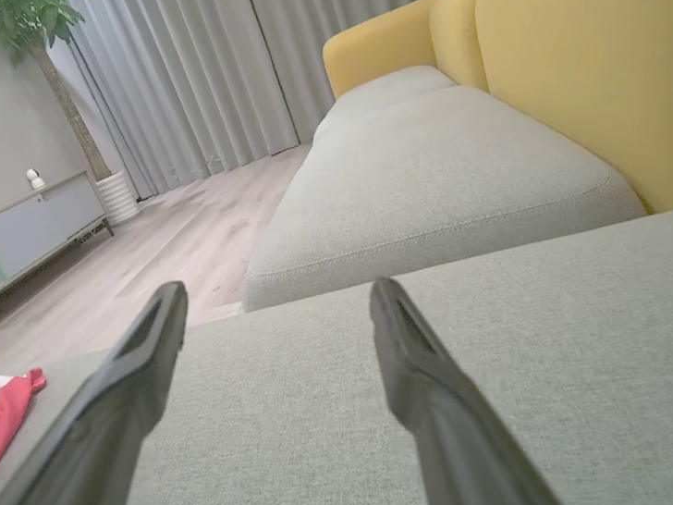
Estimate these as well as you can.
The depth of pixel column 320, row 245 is 0.7 meters.
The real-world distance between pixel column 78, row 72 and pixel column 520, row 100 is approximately 3.8 meters.
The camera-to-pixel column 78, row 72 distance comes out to 3.7 meters.
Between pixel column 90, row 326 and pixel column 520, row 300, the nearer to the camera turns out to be pixel column 520, row 300.
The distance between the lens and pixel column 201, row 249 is 2.1 meters.
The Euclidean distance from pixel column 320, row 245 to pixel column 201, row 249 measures 1.5 meters.
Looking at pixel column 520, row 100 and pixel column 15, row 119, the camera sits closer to pixel column 520, row 100.
